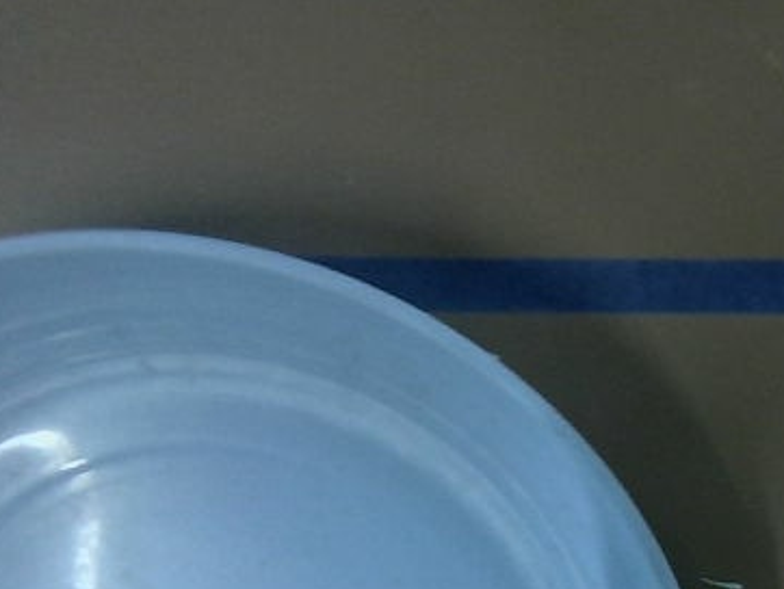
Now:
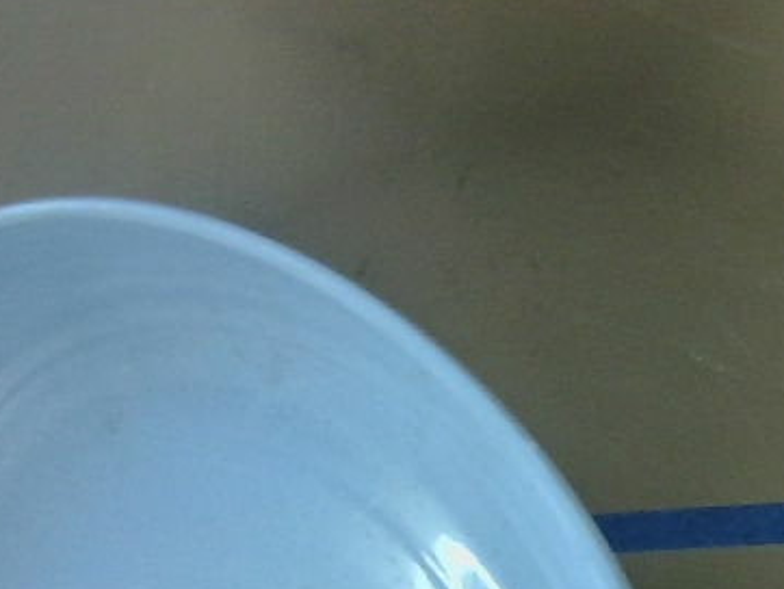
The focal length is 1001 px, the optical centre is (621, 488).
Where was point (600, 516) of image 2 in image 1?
[626, 262]
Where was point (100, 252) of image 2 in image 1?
out of view
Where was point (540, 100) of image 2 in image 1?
out of view
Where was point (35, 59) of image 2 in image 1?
out of view
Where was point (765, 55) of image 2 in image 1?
out of view
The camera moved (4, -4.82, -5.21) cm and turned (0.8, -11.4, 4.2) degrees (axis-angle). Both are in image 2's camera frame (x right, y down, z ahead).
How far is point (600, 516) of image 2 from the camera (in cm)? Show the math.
Same point in image 1: (626, 262)
Lens distortion: small
Corrected for the turn = (626, 262) rotated by (-0.8, 11.4, -4.2) degrees = (811, 265)
Shift in y = 265 - 516 = -251 px
Pixels from centre = 265 - 488 = -223 px
Depth = (focal length × move down - pixels from centre × move ahead) / shift = (1001 × (-4.82) - (-223) × (-5.21)) / (-251) = (-4824.82 - 1161.83) / (-251) = -5986.65 / (-251) = 23.9 cm
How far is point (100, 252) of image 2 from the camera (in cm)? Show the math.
Same point in image 1: out of view, so can't triangulate
Depth ≈ 16.8 cm
